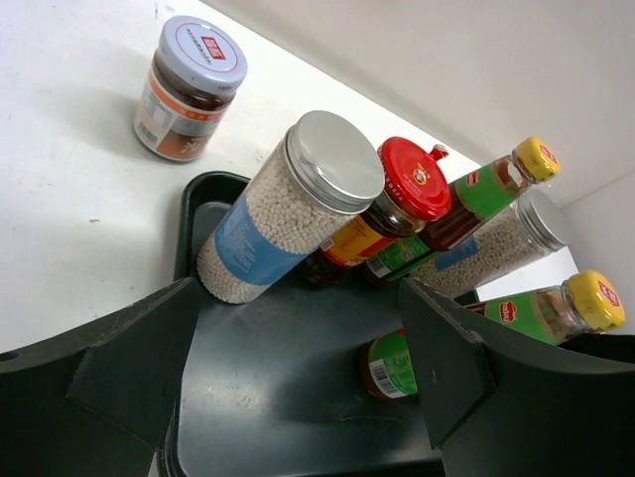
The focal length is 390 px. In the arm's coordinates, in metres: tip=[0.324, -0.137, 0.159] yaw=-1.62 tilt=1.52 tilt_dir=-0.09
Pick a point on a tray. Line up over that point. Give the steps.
Tray: pixel (276, 402)
Going straight down, the gripper lands at: (176, 380)
Gap right in the image ≈ 0.073 m
Gap up in the image ≈ -0.004 m
Image right, in the arm's axes = (cos(yaw), sin(yaw)) = (cos(-1.62), sin(-1.62)) = (-0.049, -0.999)
Image up, in the arm's axes = (-sin(yaw), cos(yaw)) = (0.999, -0.049)
Move = gap right × image right + gap up × image up = 0.073 × (-0.049, -0.999) + (-0.004) × (0.999, -0.049) = (-0.008, -0.073) m
New position = tip + move = (0.324, -0.137) + (-0.008, -0.073) = (0.316, -0.210) m
Distance to move = √((-0.008)² + (-0.073)²) = 0.073 m
Lined up to begin with (within 0.02 m)? 0.073 ≥ 0.02, so no
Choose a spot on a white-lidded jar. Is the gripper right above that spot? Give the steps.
White-lidded jar: pixel (320, 178)
Going straight down, the gripper lands at: (176, 380)
Gap right in the image ≈ 0.008 m
Gap up in the image ≈ 0.058 m
Image right, in the arm's axes = (cos(yaw), sin(yaw)) = (cos(-1.62), sin(-1.62)) = (-0.049, -0.999)
Image up, in the arm's axes = (-sin(yaw), cos(yaw)) = (0.999, -0.049)
Move = gap right × image right + gap up × image up = 0.008 × (-0.049, -0.999) + 0.058 × (0.999, -0.049) = (0.058, -0.011) m
New position = tip + move = (0.324, -0.137) + (0.058, -0.011) = (0.382, -0.148) m
Distance to move = √(0.058² + (-0.011)²) = 0.059 m
Lined up (within 0.02 m)? 0.059 ≥ 0.02, so no
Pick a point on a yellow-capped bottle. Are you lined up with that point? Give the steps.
Yellow-capped bottle: pixel (488, 189)
Going straight down, the gripper lands at: (176, 380)
Gap right in the image ≈ 0.158 m
Gap up in the image ≈ 0.127 m
Image right, in the arm's axes = (cos(yaw), sin(yaw)) = (cos(-1.62), sin(-1.62)) = (-0.049, -0.999)
Image up, in the arm's axes = (-sin(yaw), cos(yaw)) = (0.999, -0.049)
Move = gap right × image right + gap up × image up = 0.158 × (-0.049, -0.999) + 0.127 × (0.999, -0.049) = (0.119, -0.164) m
New position = tip + move = (0.324, -0.137) + (0.119, -0.164) = (0.443, -0.301) m
Distance to move = √(0.119² + (-0.164)²) = 0.203 m
Lined up (within 0.02 m)? 0.203 ≥ 0.02, so no
